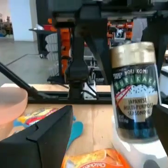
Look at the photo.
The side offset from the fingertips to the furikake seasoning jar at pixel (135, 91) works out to 3.1 cm right.
